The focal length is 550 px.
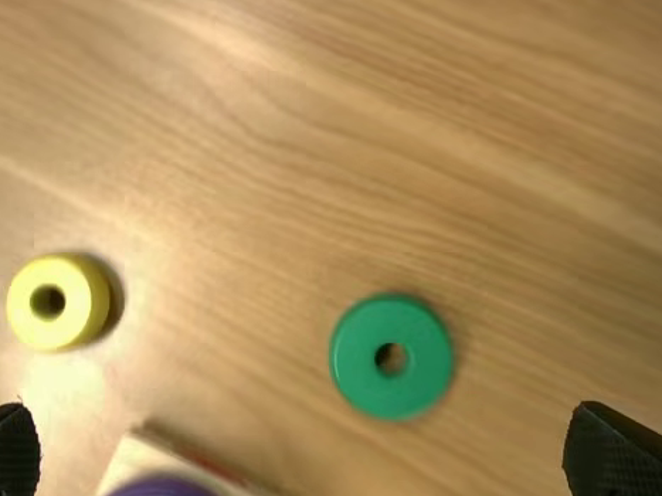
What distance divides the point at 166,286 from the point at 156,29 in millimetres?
135

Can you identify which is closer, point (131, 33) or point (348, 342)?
point (348, 342)

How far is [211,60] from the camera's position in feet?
0.918

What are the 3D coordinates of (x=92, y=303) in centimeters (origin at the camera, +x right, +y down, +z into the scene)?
(-11.3, 2.7, 25.6)

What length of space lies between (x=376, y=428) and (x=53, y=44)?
0.852 feet

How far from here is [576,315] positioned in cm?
27.6

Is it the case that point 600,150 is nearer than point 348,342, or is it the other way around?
point 348,342

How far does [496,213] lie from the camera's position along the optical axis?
0.278 metres

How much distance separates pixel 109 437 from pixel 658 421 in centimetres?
26.8

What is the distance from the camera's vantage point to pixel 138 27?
28.0cm

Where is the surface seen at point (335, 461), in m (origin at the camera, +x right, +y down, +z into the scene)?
(0.002, 0.104, 0.272)

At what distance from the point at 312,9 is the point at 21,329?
21.5 cm

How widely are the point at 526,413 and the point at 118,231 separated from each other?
8.73 inches

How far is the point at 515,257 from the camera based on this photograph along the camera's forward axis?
27.7 cm

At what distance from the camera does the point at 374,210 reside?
27.7cm

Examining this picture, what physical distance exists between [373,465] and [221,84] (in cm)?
20.6

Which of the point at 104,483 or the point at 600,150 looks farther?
the point at 600,150

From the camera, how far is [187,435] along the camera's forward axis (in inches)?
10.70

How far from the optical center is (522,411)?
0.899ft

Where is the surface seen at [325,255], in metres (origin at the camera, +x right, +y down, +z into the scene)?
(-0.003, 0.004, 0.276)

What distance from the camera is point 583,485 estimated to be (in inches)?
3.63
